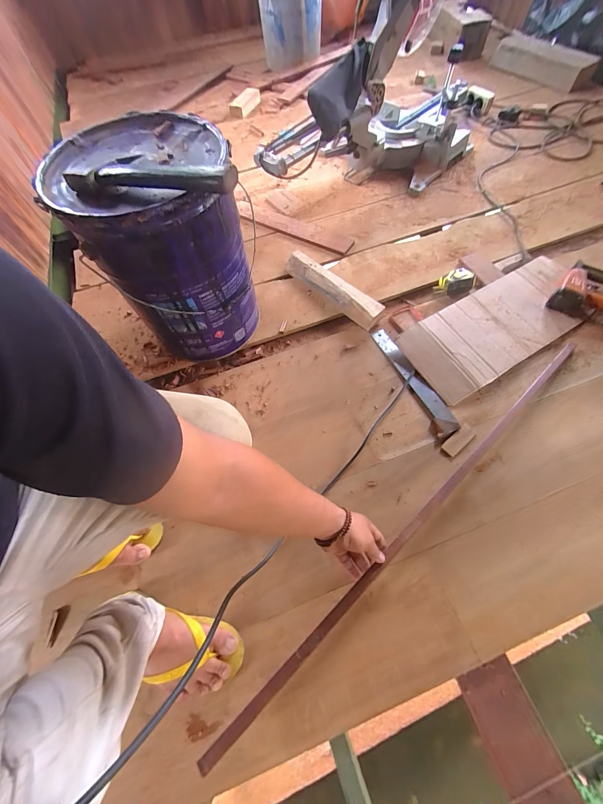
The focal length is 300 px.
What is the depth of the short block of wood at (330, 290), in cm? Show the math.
Edges: (287, 261), (378, 320)
Real size ~ 29.1 cm
Size in the image = sqrt((378 - 287)**2 + (320 - 261)**2) = 108 px
Depth = focal length * real size / size in the image = 300 * 29.1 / 108 = 80.8 cm
